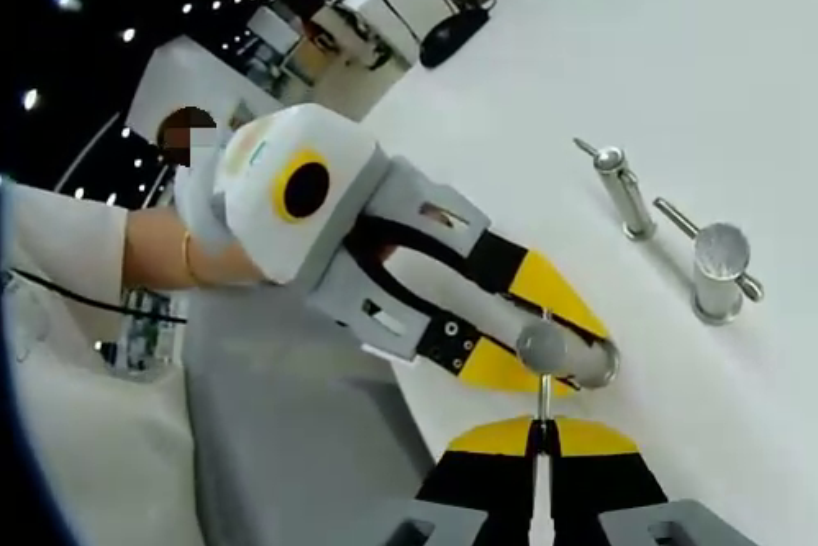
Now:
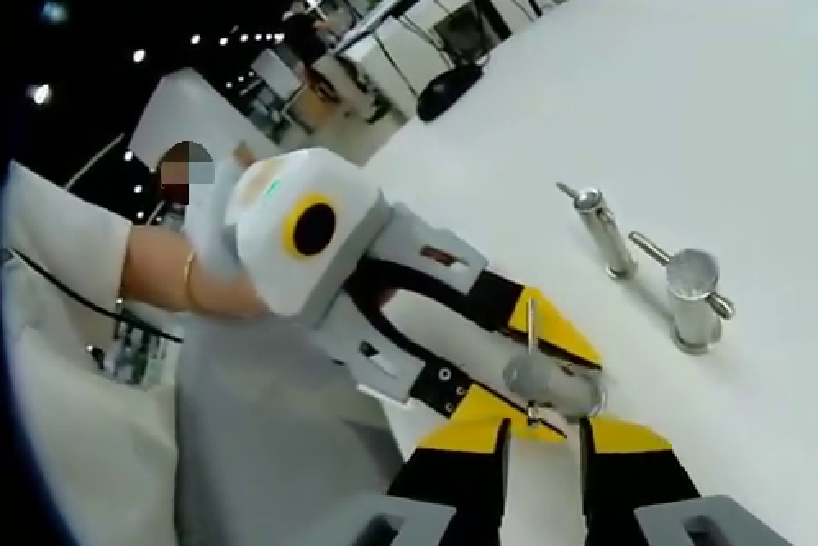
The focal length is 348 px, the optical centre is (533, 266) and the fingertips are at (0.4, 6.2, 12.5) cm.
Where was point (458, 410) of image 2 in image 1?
[466, 366]
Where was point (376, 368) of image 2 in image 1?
[380, 326]
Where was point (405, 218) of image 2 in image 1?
[405, 173]
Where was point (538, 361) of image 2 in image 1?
[552, 330]
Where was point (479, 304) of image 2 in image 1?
[480, 267]
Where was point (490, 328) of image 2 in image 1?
[493, 291]
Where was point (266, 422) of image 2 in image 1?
[275, 391]
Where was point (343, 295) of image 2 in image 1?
[342, 252]
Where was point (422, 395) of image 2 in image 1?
[428, 352]
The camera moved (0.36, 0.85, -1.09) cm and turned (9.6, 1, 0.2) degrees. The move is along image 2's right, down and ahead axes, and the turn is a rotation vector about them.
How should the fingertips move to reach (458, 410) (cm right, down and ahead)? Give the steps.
In image 1: (466, 366)
Lens distortion: too large to triangulate
Estimated depth ≈ 13.5 cm
Right of the camera ≈ -3.2 cm
Down from the camera ≈ 6.1 cm
From the fingertips = (right, down, depth) − fingertips = (-3.2, 6.1, 13.5) − (0.4, 6.2, 12.5) = (-3.6, -0.1, 1.0) cm
Is that point where the fingertips would close? maybe
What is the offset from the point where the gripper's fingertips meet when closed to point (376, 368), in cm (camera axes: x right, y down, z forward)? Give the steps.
In image 1: (380, 326)
Lens distortion: too large to triangulate
Estimated depth ≈ 13.9 cm
Right of the camera ≈ -7.0 cm
Down from the camera ≈ 4.5 cm
From the fingertips = (right, down, depth) − fingertips = (-7.0, 4.5, 13.9) − (0.4, 6.2, 12.5) = (-7.4, -1.7, 1.4) cm
Is that point where the fingertips would close? no
